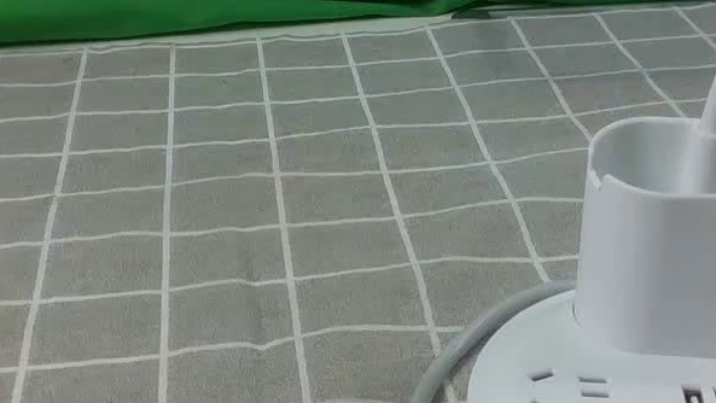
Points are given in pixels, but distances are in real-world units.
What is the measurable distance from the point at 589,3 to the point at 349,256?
0.999ft

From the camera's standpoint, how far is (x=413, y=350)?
388mm

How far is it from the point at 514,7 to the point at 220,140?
0.228 m

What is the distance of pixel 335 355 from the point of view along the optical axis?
0.387m

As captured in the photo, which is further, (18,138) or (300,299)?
(18,138)

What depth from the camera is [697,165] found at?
0.328 metres

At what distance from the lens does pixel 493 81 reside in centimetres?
58.1

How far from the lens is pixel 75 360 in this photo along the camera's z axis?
39.1 centimetres

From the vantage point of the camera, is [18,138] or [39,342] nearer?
[39,342]

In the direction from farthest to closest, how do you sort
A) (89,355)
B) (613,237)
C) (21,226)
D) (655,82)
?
(655,82) → (21,226) → (89,355) → (613,237)

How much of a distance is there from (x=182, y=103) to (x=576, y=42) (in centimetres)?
22.4

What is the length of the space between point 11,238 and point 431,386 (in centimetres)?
20.6

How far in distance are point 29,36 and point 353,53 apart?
0.636 feet

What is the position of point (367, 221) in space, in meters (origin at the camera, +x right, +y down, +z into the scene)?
(0.004, 0.009, 0.466)

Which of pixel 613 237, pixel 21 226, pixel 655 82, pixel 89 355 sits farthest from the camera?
pixel 655 82

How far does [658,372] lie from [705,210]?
0.053m

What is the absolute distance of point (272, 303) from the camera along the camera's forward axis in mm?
417

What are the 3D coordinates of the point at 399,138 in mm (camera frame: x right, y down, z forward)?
(20, -31, 531)

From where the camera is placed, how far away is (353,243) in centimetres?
45.1

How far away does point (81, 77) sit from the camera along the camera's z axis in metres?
0.608

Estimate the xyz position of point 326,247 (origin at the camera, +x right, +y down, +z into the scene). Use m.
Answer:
(-0.013, 0.019, 0.448)

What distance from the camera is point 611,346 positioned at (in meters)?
0.335

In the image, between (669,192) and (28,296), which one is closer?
(669,192)
